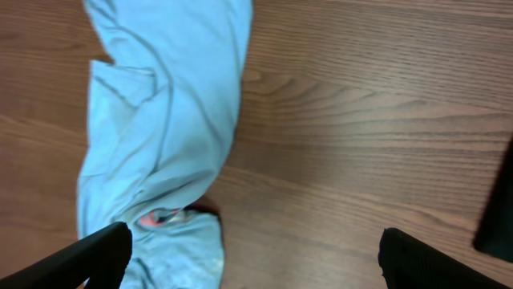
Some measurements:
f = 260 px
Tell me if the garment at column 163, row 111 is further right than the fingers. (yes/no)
no
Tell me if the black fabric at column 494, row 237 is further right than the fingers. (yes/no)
yes
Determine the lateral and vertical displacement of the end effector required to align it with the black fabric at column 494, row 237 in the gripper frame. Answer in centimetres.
Go 25.7 centimetres to the right and 14.0 centimetres down.
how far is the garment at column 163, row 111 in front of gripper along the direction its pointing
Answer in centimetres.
The garment at column 163, row 111 is 24.1 centimetres ahead.
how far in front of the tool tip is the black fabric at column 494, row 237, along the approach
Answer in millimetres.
Close to 137 millimetres.
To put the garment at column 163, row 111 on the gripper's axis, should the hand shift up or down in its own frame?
To aim directly at the garment at column 163, row 111, the end effector must shift, in its own frame, down.
